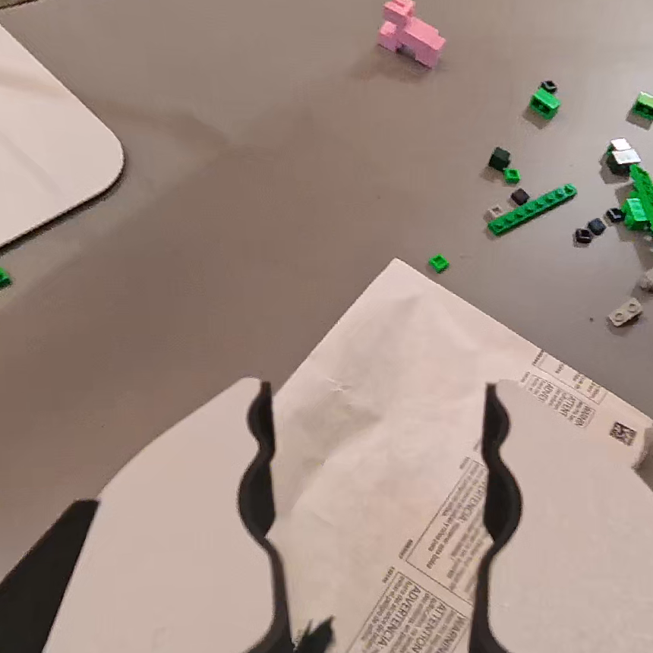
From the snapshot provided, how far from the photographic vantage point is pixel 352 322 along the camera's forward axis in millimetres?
278

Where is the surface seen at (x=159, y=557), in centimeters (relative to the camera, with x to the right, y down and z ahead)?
(-2.2, 3.2, 8.0)

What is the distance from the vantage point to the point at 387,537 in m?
0.229

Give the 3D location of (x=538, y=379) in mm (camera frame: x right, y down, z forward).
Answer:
(100, 27, 274)

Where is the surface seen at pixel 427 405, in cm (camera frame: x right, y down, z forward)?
(4.7, 3.7, 26.6)

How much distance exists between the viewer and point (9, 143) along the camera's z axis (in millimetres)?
344

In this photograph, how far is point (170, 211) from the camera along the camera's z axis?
1.098ft

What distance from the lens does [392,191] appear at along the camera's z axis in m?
0.356

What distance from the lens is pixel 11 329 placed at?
291mm

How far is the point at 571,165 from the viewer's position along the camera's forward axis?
38.0cm

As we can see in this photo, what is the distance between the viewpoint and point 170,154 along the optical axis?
356mm

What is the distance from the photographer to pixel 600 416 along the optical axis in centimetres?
26.2
